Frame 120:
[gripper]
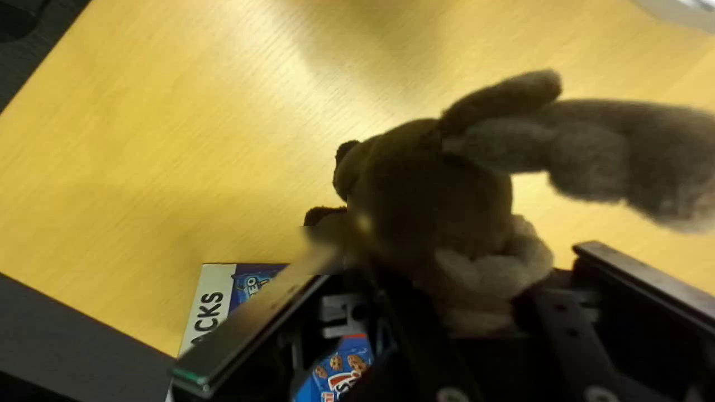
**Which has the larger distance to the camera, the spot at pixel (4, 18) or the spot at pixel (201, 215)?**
The spot at pixel (201, 215).

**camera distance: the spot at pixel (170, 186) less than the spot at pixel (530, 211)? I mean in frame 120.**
Yep.

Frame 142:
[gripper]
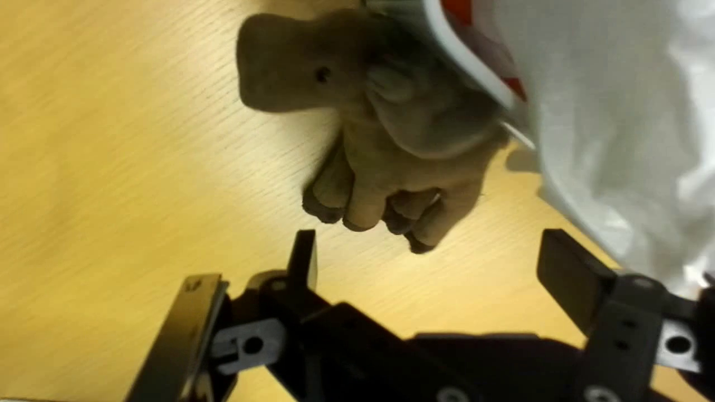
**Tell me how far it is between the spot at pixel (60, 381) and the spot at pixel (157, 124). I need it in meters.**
About 0.263 m.

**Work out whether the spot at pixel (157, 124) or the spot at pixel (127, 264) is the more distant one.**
The spot at pixel (127, 264).

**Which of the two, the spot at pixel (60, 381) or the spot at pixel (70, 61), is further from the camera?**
The spot at pixel (60, 381).

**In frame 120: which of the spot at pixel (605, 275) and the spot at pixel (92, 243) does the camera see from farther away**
The spot at pixel (92, 243).

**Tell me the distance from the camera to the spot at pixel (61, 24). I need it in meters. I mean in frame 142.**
About 0.251 m.

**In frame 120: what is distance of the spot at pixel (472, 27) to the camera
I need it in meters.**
About 0.380 m.

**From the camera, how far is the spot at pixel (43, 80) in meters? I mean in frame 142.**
About 0.262 m.

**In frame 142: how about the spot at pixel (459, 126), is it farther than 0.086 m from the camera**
Yep.

